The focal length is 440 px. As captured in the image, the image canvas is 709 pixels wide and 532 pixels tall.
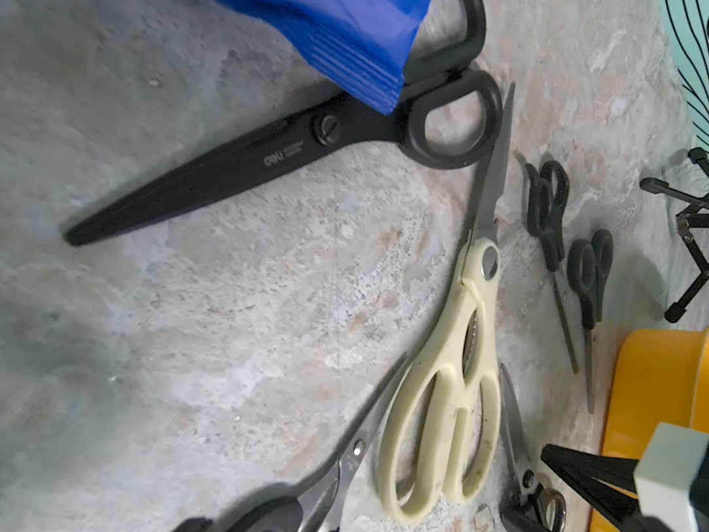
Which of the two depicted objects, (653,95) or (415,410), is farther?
(653,95)

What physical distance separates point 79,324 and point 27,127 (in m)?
0.042

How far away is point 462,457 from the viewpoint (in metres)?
0.199

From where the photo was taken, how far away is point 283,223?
146 mm

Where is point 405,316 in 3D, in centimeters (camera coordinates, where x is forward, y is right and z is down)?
(18.5, 2.2, 2.0)

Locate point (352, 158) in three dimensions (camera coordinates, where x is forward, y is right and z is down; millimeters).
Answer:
(162, 0, -36)

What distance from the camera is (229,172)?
0.130 m

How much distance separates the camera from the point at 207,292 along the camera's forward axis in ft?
0.436

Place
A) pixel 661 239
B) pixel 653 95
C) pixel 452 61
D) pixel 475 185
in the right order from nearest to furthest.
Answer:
pixel 452 61 < pixel 475 185 < pixel 653 95 < pixel 661 239

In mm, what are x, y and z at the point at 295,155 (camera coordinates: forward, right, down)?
(141, -17, -31)

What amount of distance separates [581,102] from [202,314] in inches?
10.66

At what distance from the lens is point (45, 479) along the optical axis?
112mm

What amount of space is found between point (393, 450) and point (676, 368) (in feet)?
0.916

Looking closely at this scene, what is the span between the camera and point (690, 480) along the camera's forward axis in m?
0.163

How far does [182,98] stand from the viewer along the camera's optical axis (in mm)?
126

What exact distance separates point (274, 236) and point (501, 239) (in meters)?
0.133

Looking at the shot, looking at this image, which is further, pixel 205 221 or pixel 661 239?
pixel 661 239

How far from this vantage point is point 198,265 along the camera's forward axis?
131 millimetres

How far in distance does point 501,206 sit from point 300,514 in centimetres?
16.4

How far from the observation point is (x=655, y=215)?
407 mm

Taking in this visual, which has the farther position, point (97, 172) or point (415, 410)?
point (415, 410)

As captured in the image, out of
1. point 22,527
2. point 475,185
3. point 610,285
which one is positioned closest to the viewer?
point 22,527

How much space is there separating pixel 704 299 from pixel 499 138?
616 millimetres
